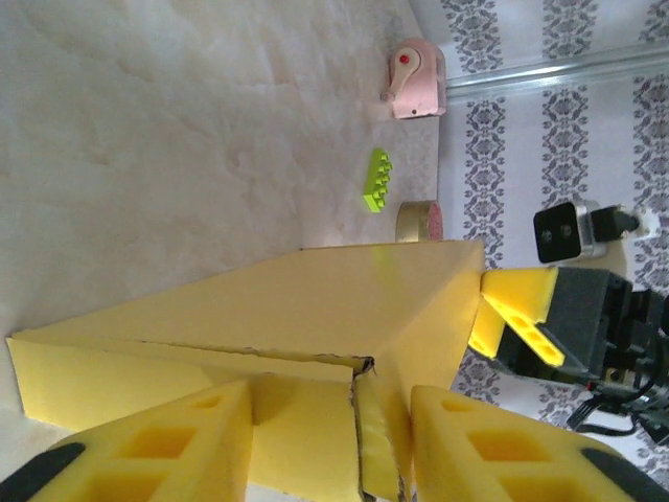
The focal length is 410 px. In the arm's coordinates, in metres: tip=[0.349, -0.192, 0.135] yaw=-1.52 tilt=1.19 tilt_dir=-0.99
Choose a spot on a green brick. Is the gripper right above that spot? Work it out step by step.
Green brick: at (378, 179)
Spot straight below the gripper: (331, 404)
Error right in the picture: about 0.324 m
Error up in the picture: about 0.125 m
Picture right, in the arm's axes = (cos(yaw), sin(yaw)) = (cos(-1.52), sin(-1.52)) = (0.051, -0.999)
Picture up, in the arm's axes = (-sin(yaw), cos(yaw)) = (0.999, 0.051)
Move = error right * picture right + error up * picture up = 0.324 * (0.051, -0.999) + 0.125 * (0.999, 0.051) = (0.141, -0.317) m
New position = tip + move = (0.349, -0.192) + (0.141, -0.317) = (0.490, -0.509) m
Distance to move = sqrt(0.141^2 + (-0.317)^2) = 0.347 m
Lined up (within 0.02 m)? 0.347 >= 0.02, so no
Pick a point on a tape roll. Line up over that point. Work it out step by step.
Tape roll: at (420, 222)
Spot straight below the gripper: (331, 404)
Error right in the picture: about 0.426 m
Error up in the picture: about 0.090 m
Picture right, in the arm's axes = (cos(yaw), sin(yaw)) = (cos(-1.52), sin(-1.52)) = (0.051, -0.999)
Picture up, in the arm's axes = (-sin(yaw), cos(yaw)) = (0.999, 0.051)
Move = error right * picture right + error up * picture up = 0.426 * (0.051, -0.999) + 0.090 * (0.999, 0.051) = (0.112, -0.421) m
New position = tip + move = (0.349, -0.192) + (0.112, -0.421) = (0.461, -0.613) m
Distance to move = sqrt(0.112^2 + (-0.421)^2) = 0.436 m
Already lined up (within 0.02 m)? 0.436 >= 0.02, so no
